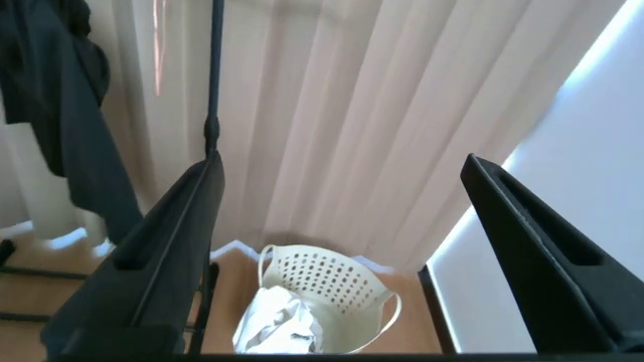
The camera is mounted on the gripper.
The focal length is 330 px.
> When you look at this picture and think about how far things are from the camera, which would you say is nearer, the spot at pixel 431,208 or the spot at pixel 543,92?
the spot at pixel 543,92
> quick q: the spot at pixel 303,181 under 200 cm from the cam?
yes
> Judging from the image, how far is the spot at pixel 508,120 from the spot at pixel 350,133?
52.7 cm
